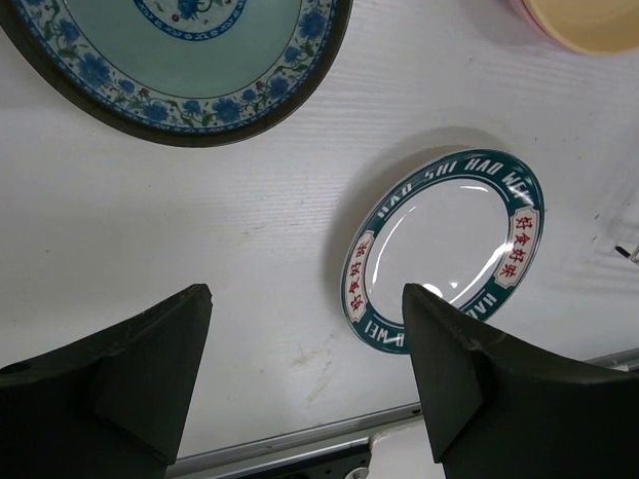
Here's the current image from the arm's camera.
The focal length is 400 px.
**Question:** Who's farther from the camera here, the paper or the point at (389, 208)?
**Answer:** not found

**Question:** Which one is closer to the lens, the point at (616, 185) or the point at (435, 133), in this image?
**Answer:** point at (435, 133)

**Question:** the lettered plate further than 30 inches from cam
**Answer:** nope

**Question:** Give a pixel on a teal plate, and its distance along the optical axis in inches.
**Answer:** (173, 59), 7.4 inches

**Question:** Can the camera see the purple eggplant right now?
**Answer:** nope

